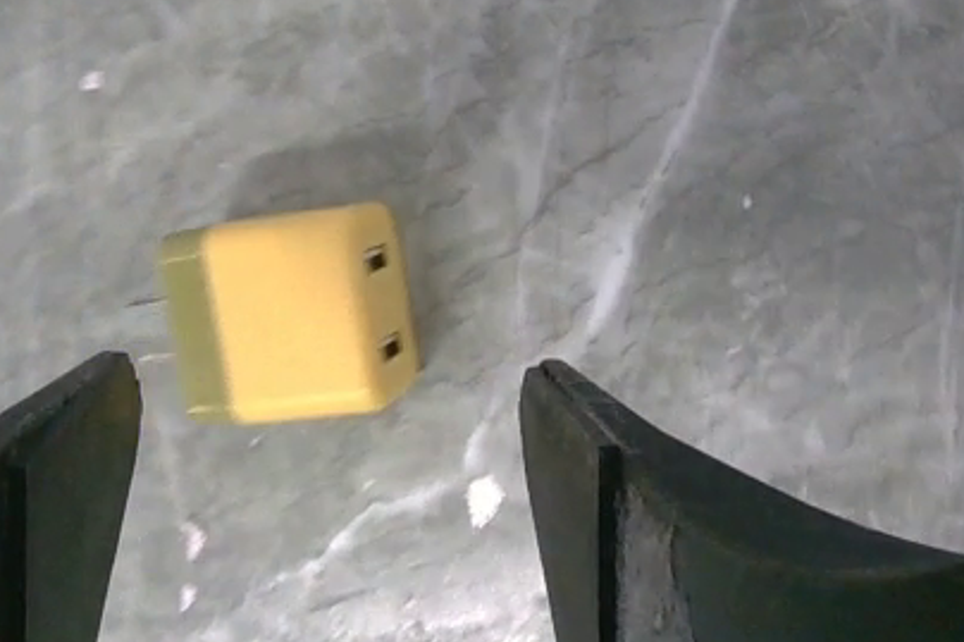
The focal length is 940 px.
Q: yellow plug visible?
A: yes
